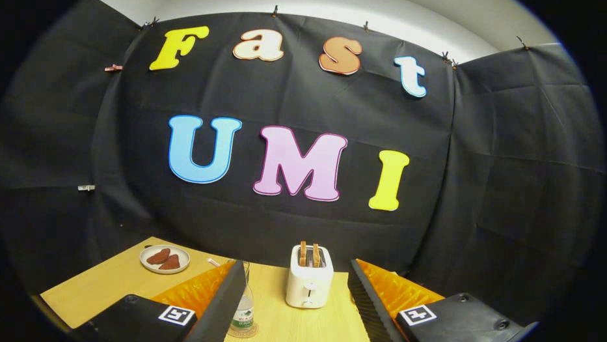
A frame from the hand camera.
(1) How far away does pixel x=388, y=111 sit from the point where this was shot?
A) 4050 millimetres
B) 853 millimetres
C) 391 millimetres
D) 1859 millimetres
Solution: B) 853 millimetres
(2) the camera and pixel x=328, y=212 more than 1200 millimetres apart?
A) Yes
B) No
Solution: B) No
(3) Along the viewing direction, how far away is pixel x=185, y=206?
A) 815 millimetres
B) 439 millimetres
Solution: A) 815 millimetres
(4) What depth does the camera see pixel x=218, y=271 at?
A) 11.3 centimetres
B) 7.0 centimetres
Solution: A) 11.3 centimetres
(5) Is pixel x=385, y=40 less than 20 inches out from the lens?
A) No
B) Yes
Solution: A) No
